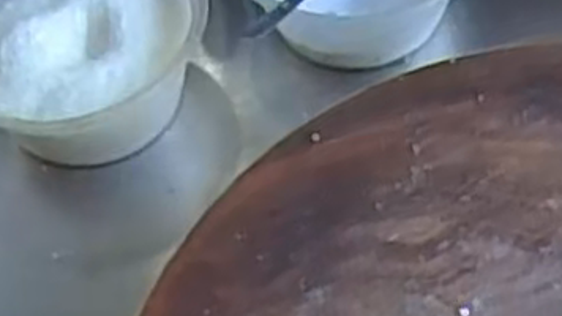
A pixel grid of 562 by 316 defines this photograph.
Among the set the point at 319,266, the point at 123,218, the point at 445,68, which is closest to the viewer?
the point at 319,266

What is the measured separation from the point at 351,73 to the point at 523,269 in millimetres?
225

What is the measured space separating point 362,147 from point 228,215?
79 millimetres

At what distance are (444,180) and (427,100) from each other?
0.053 metres

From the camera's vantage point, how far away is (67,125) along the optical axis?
613 mm

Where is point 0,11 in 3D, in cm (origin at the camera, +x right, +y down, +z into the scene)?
(-17.7, -9.2, 68.2)

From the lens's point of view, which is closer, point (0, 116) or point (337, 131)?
point (337, 131)

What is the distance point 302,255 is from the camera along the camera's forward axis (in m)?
0.523

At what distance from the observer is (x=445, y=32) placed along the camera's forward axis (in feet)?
2.364

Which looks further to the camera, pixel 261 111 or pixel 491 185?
pixel 261 111

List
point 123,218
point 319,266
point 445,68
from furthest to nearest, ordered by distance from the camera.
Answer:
1. point 123,218
2. point 445,68
3. point 319,266

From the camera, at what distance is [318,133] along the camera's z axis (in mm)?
567

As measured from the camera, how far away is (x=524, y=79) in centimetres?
57.6

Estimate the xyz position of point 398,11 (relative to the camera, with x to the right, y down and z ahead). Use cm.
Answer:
(7.5, -9.4, 68.5)

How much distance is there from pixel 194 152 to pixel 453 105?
18.3cm

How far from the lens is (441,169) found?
1.796ft

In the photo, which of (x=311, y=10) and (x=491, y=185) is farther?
(x=311, y=10)

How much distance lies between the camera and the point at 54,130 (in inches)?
24.16

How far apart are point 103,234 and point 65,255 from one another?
0.083 ft

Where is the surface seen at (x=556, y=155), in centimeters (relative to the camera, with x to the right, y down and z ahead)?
(14.1, -0.1, 54.5)

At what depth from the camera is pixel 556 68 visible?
0.580m

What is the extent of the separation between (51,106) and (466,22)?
0.934 ft

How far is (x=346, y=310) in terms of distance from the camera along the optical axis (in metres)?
0.506
